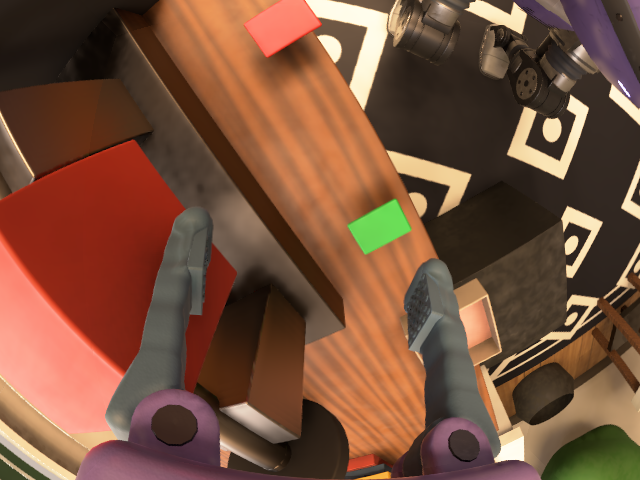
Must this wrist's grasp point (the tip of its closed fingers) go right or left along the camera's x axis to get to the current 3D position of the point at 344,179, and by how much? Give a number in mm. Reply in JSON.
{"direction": "right", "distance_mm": 25}

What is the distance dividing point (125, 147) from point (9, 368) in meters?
0.142

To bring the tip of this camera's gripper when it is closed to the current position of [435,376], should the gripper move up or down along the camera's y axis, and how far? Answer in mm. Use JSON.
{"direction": "down", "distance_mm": 35}

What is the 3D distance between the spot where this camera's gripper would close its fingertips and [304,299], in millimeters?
160

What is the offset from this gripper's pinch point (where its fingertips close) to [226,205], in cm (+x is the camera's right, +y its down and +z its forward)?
(-7.6, -3.8, 10.6)

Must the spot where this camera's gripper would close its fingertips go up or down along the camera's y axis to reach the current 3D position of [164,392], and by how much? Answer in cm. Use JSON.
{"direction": "down", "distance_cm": 2.2}

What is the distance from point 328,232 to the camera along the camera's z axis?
30.9 centimetres

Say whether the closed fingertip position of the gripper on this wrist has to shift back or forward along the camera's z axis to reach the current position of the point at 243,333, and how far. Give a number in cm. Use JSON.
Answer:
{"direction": "forward", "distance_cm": 9.4}

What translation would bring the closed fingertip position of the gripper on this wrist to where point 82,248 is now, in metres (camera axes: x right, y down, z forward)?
(-0.082, -0.006, -0.052)

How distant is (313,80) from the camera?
0.787 ft

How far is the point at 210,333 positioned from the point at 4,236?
9.6 cm

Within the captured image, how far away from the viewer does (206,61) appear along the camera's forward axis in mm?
228

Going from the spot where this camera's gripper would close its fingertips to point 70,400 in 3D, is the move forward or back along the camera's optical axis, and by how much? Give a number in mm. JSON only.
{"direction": "back", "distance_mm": 42}

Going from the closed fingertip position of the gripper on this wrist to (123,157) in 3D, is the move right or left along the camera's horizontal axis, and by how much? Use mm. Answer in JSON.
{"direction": "left", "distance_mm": 95}

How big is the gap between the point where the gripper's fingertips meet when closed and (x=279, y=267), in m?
0.140

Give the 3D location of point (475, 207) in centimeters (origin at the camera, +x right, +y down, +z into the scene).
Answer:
(55.1, -11.5, 96.9)

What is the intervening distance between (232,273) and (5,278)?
0.122 meters

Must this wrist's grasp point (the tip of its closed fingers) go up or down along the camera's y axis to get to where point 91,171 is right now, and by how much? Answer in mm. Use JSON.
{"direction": "up", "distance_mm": 38}

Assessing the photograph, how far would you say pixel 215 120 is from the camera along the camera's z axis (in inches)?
10.04

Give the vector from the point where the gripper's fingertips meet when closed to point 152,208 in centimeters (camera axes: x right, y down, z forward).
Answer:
(-7.9, -2.5, -0.5)
